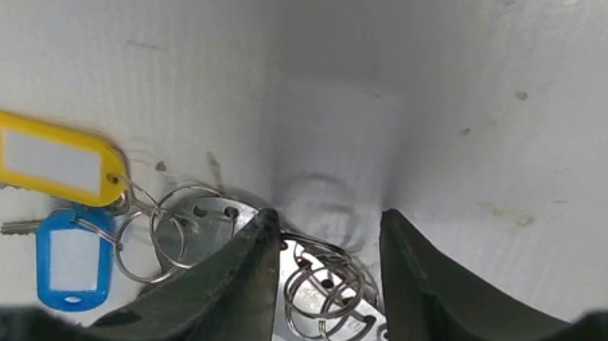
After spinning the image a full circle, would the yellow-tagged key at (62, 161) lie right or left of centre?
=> left
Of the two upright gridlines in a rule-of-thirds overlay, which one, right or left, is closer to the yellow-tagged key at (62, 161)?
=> left
